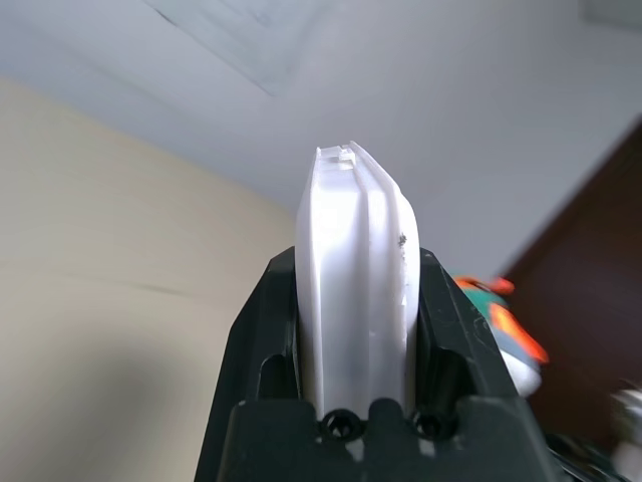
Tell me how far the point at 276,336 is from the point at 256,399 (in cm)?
1.5

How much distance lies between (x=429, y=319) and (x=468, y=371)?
0.01 meters

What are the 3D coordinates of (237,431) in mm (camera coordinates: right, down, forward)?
(-13, 30, 62)

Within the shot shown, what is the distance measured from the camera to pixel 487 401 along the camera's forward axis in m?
0.07

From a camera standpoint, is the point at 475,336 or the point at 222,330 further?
the point at 222,330

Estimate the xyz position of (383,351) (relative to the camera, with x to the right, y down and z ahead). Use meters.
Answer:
(0.013, 0.023, 0.085)

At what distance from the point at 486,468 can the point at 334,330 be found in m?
0.04

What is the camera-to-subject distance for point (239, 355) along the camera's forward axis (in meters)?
0.08

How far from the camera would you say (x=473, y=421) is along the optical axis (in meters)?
0.06

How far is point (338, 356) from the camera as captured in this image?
0.282 feet

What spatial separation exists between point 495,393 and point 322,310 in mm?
36

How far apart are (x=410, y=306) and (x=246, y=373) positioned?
0.04 meters

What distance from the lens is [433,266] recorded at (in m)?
0.10

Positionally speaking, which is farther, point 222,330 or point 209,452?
point 222,330

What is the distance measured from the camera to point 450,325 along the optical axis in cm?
8.2

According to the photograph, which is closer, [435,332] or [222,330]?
[435,332]

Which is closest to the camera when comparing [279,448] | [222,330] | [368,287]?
[279,448]

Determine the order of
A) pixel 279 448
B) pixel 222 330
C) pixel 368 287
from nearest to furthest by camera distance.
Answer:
pixel 279 448, pixel 368 287, pixel 222 330

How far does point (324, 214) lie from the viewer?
0.282 feet

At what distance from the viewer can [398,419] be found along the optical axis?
0.06 meters

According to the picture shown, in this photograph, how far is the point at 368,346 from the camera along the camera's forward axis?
0.280 feet

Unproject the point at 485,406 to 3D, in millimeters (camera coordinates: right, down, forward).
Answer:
(26, 27, 64)

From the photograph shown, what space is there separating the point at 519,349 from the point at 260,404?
1.248ft
